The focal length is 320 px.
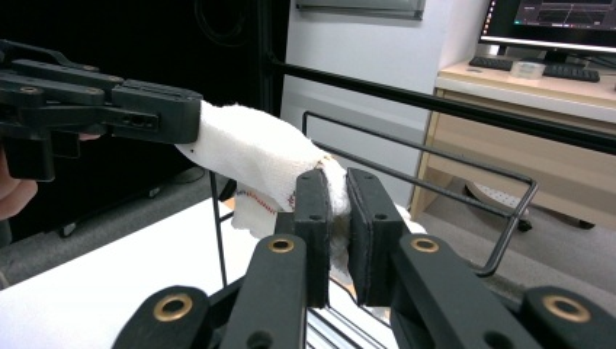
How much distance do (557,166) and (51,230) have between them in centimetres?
203.8

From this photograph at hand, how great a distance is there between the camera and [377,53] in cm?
132.3

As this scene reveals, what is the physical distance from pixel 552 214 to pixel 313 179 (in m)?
1.996

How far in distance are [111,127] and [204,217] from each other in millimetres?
446

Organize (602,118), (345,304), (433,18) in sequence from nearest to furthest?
(345,304) → (602,118) → (433,18)

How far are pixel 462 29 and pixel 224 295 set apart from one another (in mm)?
1454

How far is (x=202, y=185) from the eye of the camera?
183.8 cm

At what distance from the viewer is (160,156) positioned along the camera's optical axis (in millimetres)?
1648

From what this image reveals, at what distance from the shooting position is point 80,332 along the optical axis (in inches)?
14.67

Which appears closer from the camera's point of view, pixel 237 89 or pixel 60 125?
pixel 60 125

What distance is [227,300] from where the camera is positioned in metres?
0.065

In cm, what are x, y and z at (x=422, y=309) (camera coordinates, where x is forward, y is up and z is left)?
(5.7, -2.4, -2.1)

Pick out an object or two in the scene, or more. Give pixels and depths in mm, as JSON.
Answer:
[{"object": "cloth", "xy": [253, 153], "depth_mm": 135}]

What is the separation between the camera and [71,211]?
55.69 inches

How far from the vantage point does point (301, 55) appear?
1597 millimetres

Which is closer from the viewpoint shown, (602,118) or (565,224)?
(602,118)

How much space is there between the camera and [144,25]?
1.179m

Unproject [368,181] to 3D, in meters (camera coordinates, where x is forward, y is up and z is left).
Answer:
(0.100, -0.002, -0.020)
